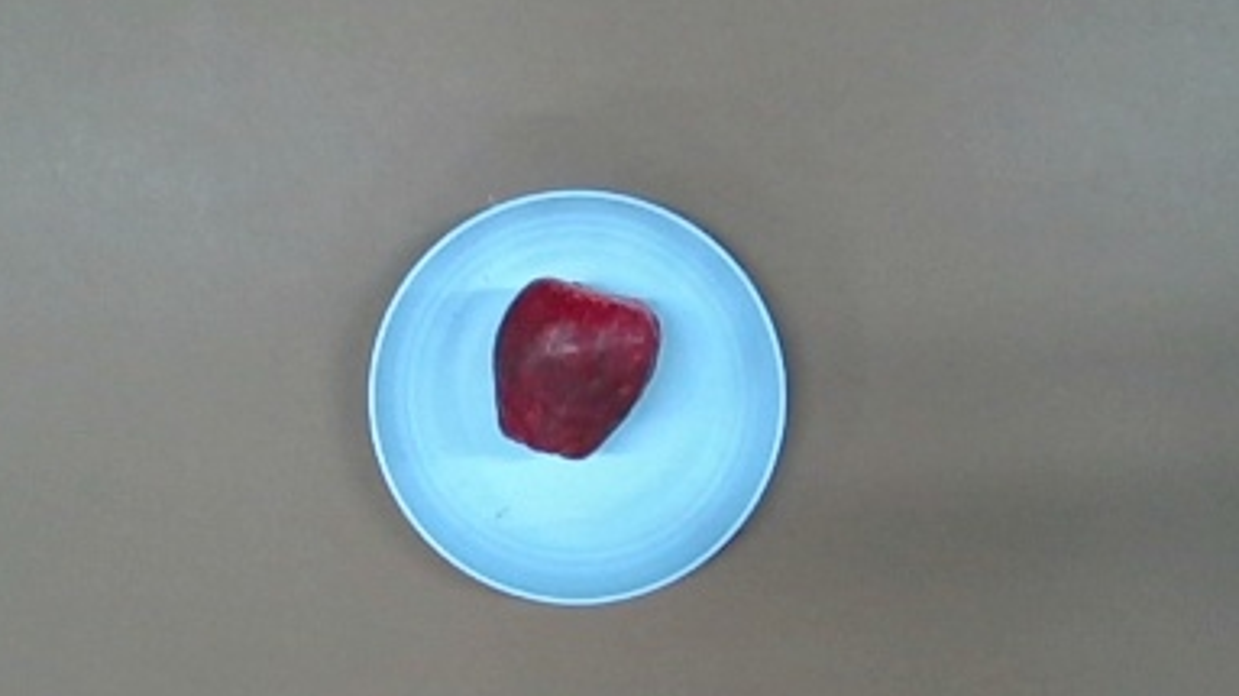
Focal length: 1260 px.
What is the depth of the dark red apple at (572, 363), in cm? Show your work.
Actual span ≈ 7.5 cm
Opposite edges: (549, 450), (592, 290)
Span in pixels = √((592 - 549)² + (450 - 290)²) = 166 px
Distance = focal length · actual span / span in pixels = 1260 · 7.5 / 166 = 56.9 cm
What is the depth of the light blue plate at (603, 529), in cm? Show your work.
Actual span ≈ 19.9 cm
Opposite edges: (370, 398), (784, 398)
Span in pixels = 784 - 370 = 414 px
Distance = focal length · actual span / span in pixels = 1260 · 19.9 / 414 = 60.6 cm
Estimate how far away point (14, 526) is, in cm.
62.8
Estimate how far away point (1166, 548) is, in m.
0.633
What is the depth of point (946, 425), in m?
0.627
